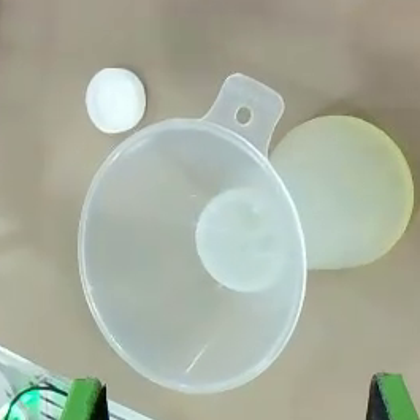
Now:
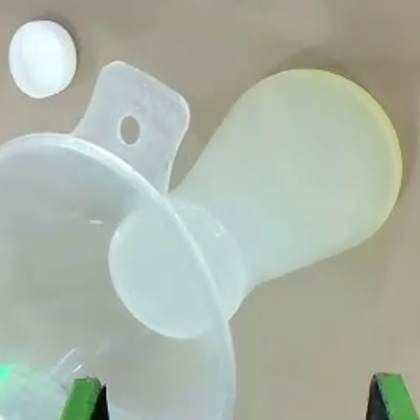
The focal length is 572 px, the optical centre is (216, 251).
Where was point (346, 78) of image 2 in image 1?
[370, 124]
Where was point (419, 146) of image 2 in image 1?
out of view
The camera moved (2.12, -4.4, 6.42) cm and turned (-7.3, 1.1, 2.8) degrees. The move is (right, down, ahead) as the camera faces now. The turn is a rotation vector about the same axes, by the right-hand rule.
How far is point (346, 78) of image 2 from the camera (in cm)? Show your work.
In image 1: (370, 124)
Lens distortion: too large to triangulate
Depth by eye: about 29.7 cm
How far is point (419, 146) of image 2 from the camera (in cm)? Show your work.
In image 1: out of view, so can't triangulate
Depth by eye: about 29.3 cm
